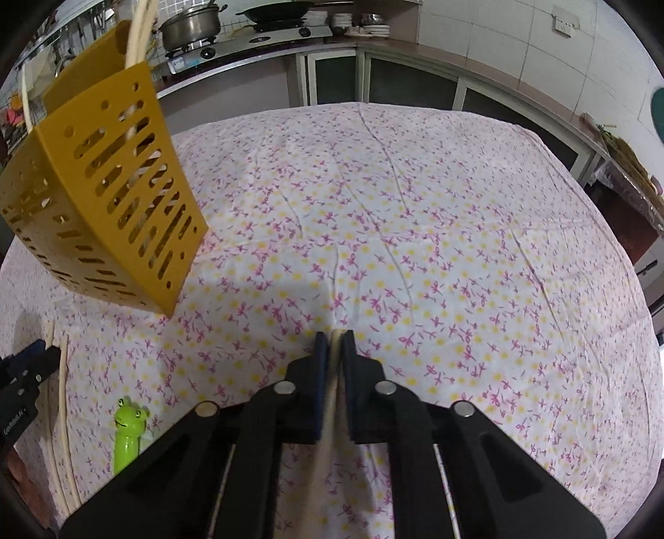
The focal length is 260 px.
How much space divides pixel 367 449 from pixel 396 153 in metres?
0.230

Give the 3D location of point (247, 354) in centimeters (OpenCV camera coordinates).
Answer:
(-4.3, 4.2, 12.1)

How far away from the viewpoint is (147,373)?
4.37 inches

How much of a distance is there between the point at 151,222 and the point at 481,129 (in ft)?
1.215

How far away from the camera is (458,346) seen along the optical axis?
0.391 feet

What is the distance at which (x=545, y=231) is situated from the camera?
6.41 inches

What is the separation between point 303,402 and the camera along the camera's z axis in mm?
77

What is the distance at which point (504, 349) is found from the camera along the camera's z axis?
0.378 ft

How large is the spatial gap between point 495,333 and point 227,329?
0.493 ft

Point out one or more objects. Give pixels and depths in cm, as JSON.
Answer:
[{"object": "pale chopstick", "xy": [332, 398], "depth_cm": 10.8}]

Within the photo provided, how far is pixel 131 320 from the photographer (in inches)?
5.06

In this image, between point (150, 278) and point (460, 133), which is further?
point (460, 133)

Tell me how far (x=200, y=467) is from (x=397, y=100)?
4.202ft

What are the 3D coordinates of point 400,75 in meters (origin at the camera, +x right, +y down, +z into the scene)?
(0.294, -0.844, 0.830)

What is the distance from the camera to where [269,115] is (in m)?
0.271

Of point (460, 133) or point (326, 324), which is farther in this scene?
point (460, 133)

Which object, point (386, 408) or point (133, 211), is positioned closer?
point (386, 408)

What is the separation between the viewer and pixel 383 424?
68mm
